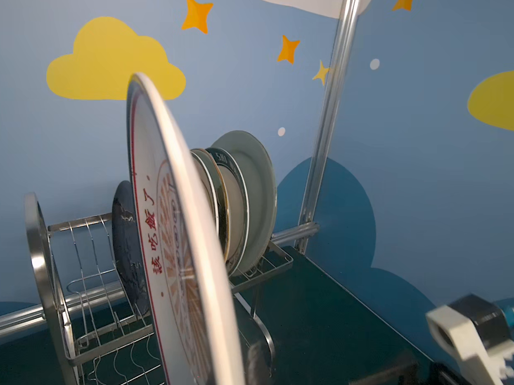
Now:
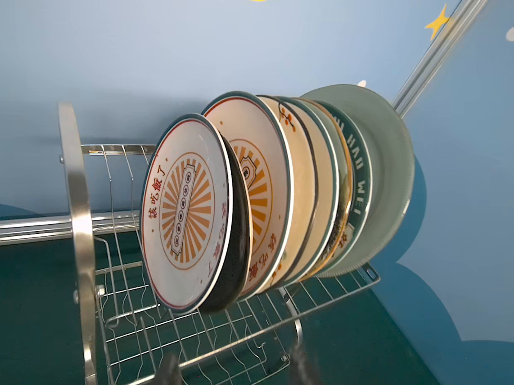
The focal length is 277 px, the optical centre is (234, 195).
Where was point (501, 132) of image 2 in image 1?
[397, 132]
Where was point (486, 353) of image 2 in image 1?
hidden
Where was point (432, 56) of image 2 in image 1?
[330, 95]
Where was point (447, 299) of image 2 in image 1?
[421, 286]
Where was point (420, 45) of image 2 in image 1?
[317, 91]
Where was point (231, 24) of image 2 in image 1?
hidden
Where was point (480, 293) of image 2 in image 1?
[443, 270]
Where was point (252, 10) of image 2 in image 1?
[171, 104]
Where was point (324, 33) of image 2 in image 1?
[233, 103]
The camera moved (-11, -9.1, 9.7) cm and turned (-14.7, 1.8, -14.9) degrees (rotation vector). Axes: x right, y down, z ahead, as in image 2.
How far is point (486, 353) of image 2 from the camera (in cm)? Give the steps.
In image 1: hidden, so can't triangulate
Estimated depth ≈ 62.4 cm
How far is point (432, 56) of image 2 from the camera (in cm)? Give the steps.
In image 1: (330, 95)
Lens distortion: small, but non-square pixels can throw off triangulation
Estimated depth ≈ 64.1 cm
